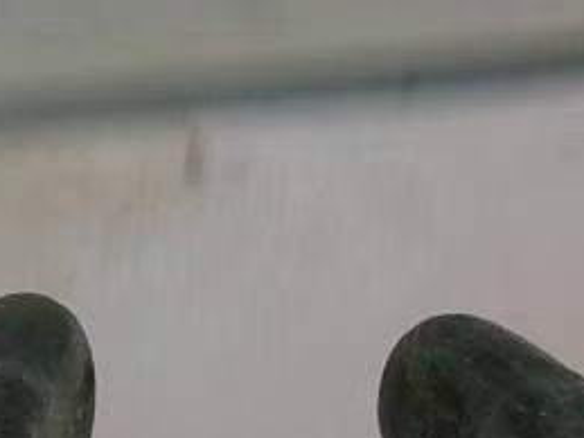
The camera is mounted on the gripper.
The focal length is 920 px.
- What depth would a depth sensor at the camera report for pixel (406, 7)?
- 21.1 cm
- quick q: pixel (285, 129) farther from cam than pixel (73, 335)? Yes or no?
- yes
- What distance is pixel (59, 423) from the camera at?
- 8.2 cm
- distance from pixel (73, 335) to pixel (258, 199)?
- 12.5 cm
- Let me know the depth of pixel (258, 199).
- 21.8 cm
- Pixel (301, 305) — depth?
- 23.8 cm
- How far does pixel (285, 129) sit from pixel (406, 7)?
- 3.8 cm
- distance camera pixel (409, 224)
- 24.2 cm
